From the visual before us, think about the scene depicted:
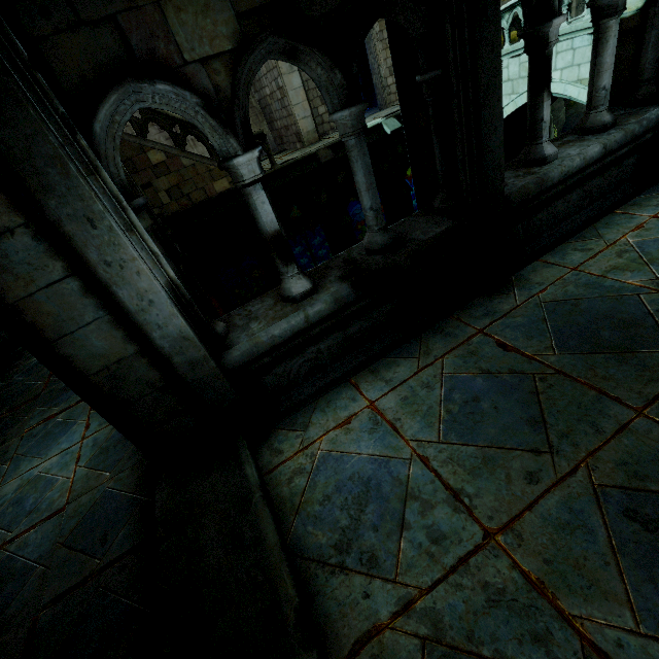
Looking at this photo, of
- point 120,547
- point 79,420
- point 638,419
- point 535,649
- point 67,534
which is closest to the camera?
point 535,649

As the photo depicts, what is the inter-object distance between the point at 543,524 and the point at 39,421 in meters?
5.97

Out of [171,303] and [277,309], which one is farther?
[277,309]

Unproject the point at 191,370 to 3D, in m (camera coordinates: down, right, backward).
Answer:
(0.32, -1.09, -2.60)

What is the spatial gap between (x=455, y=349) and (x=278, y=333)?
1.76 metres

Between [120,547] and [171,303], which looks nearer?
[171,303]

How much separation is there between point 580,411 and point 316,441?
2059 mm

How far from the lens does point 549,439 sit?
91.3 inches

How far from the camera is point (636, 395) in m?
2.36

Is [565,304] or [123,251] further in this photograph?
[565,304]

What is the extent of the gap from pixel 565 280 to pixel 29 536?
593 centimetres

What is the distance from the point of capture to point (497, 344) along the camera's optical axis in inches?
124

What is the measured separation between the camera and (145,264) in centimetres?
221

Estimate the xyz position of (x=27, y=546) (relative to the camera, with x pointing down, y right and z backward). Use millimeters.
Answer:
(1995, -2782, -3033)

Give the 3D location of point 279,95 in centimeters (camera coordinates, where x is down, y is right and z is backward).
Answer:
(-965, -206, -1358)

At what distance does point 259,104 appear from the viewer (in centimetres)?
1595

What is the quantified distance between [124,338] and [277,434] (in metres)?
1.58

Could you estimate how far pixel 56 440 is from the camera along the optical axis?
13.8 feet

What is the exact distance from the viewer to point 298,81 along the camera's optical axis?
12969mm

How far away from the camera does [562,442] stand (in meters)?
2.28

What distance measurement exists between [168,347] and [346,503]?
1752 millimetres

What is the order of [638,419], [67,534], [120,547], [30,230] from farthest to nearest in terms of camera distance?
1. [67,534]
2. [120,547]
3. [638,419]
4. [30,230]

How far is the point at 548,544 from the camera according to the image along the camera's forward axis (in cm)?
188
